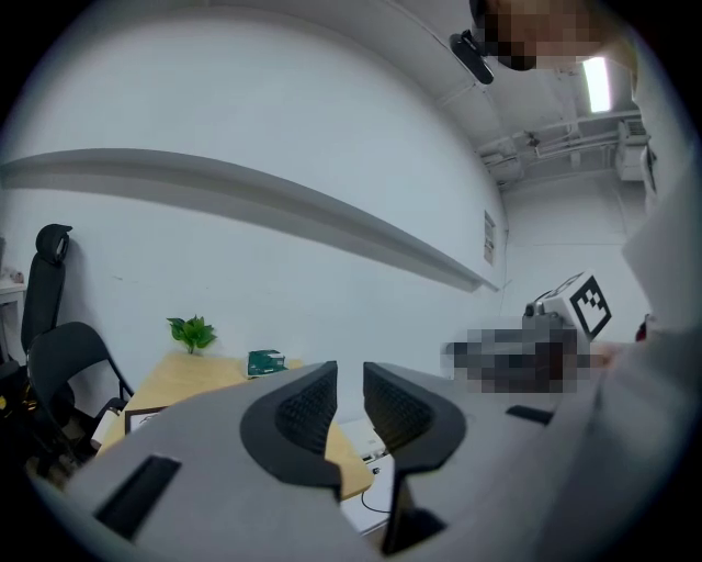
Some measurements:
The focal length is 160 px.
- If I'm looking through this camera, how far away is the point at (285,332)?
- 72.7 centimeters.
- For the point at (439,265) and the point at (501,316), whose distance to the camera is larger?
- The point at (501,316).
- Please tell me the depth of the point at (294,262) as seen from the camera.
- 73.3 centimeters.
